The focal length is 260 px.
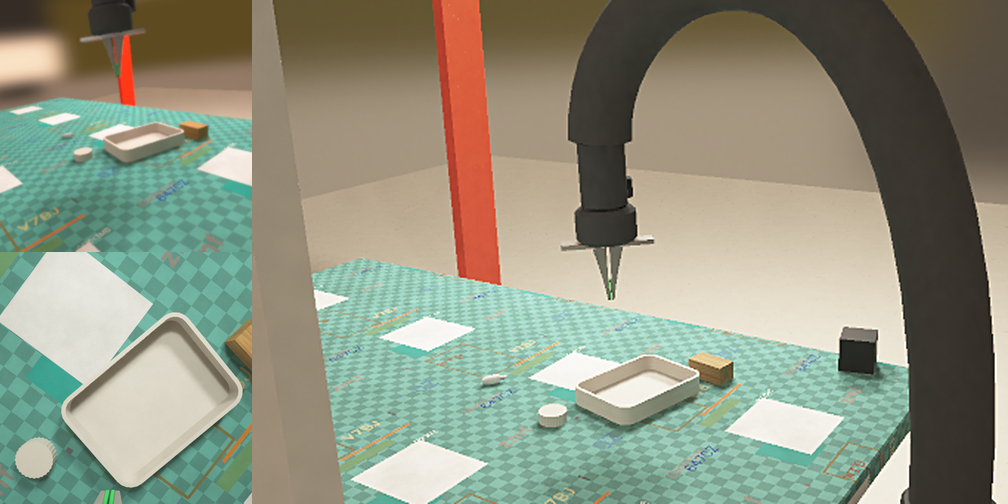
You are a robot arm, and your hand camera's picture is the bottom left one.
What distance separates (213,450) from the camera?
25.4 cm

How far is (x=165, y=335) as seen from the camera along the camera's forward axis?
0.245 metres

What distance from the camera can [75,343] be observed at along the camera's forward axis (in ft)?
0.814

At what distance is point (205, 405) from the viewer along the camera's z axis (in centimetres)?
24.9

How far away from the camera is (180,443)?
0.235 meters

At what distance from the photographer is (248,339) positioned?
224mm

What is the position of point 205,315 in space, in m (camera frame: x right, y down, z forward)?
(0.076, -0.059, 0.247)

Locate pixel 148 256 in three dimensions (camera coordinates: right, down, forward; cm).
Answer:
(2.1, -11.3, 24.3)

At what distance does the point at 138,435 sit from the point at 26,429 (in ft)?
0.354

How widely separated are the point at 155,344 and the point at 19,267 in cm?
14.4

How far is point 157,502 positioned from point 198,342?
16.0 cm

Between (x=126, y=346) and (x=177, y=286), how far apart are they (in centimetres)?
7.4

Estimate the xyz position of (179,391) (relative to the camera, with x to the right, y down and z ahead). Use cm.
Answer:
(5.1, 1.3, 24.8)

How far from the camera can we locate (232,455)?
10.03 inches

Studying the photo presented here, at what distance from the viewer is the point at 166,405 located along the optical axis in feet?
0.816

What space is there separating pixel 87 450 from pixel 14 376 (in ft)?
0.328

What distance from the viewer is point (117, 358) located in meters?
0.226
